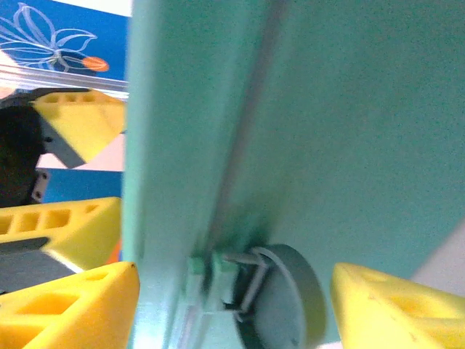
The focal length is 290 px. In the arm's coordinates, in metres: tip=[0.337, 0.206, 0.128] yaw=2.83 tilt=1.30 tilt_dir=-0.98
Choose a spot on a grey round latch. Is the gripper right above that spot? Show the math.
Grey round latch: at (278, 307)
Where the gripper would land: (235, 276)
Error right in the image ≈ 0.001 m
Error up in the image ≈ -0.011 m
Image right, in the arm's axes = (cos(yaw), sin(yaw)) = (cos(2.83), sin(2.83)) = (-0.952, 0.307)
Image up, in the arm's axes = (-sin(yaw), cos(yaw)) = (-0.307, -0.952)
Move = error right * image right + error up * image up = 0.001 * (-0.952, 0.307) + (-0.011) * (-0.307, -0.952) = (0.002, 0.011) m
Goal = tip + move = (0.337, 0.206) + (0.002, 0.011) = (0.339, 0.217) m
Length of the move = sqrt(0.002^2 + 0.011^2) = 0.011 m
Lined up (within 0.02 m)? 0.011 < 0.02, so yes
